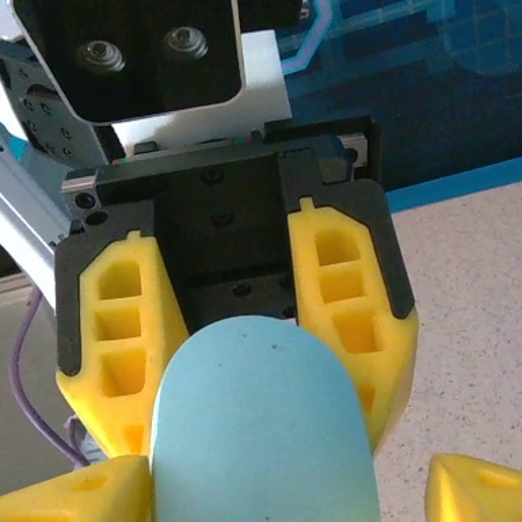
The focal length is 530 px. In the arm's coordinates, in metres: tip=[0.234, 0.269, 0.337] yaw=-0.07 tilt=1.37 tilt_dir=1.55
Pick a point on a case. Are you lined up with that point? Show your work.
Case: pixel (262, 469)
Where the gripper would land if it went straight down: (291, 481)
Offset right in the image ≈ -0.002 m
Offset up in the image ≈ -0.003 m
Image right, in the arm's axes = (cos(yaw), sin(yaw)) = (cos(-0.07), sin(-0.07)) = (0.998, -0.070)
Image up, in the arm's axes = (-sin(yaw), cos(yaw)) = (0.070, 0.998)
Move = offset right * image right + offset up * image up = -0.002 * (0.998, -0.070) + (-0.003) * (0.070, 0.998) = (-0.002, -0.003) m
Goal = tip + move = (0.234, 0.269) + (-0.002, -0.003) = (0.232, 0.266) m
Distance to move = sqrt((-0.002)^2 + (-0.003)^2) = 0.004 m
Lined up (within 0.02 m)? 0.004 < 0.02, so yes
